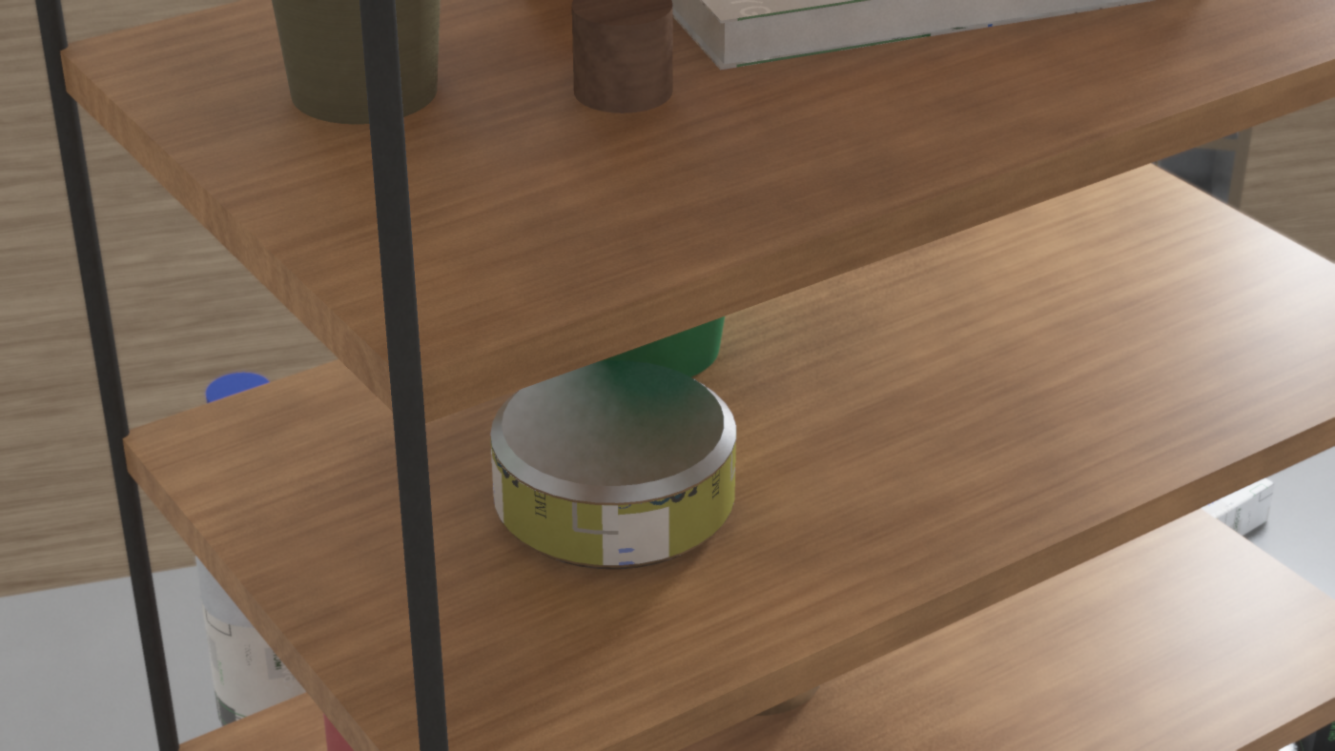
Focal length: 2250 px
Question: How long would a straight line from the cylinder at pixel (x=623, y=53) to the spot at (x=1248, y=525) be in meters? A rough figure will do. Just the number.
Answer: 0.74

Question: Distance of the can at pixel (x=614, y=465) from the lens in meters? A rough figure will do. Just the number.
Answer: 0.76

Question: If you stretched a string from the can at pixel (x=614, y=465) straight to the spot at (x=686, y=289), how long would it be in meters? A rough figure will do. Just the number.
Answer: 0.15

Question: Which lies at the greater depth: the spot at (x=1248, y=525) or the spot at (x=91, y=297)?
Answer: spot at (x=1248, y=525)

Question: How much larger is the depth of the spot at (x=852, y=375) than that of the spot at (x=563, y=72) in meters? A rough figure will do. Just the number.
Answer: 0.13

